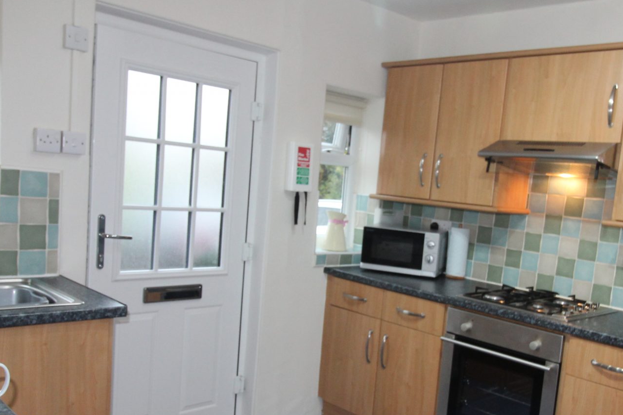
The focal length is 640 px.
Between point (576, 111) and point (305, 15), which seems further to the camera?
point (305, 15)

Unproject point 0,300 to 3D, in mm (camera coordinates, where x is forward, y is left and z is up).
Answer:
(2544, 1189, -367)

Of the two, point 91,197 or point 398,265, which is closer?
point 91,197

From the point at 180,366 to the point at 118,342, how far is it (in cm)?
36

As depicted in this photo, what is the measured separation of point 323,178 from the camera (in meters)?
3.85

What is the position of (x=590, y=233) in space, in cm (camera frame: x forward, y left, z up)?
(310, -141, -13)

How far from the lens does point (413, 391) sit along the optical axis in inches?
124

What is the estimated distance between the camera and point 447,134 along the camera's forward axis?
3.46 metres

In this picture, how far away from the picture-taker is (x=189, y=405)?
3.28m

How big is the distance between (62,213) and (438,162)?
6.21 feet

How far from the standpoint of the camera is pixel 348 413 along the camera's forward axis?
3557 mm

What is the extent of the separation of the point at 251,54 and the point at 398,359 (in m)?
1.75

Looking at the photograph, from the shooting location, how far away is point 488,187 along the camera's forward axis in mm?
3259

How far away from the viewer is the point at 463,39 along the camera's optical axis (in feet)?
12.4

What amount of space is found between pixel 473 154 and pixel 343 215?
92cm

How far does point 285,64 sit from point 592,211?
5.72 ft

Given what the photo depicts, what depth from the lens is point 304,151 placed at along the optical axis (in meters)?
3.47

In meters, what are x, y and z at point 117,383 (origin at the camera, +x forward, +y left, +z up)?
(3.02, 0.91, -0.84)

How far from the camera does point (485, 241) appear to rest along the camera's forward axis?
3.58 metres

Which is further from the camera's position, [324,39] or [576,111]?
[324,39]

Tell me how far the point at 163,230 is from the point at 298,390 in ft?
3.99
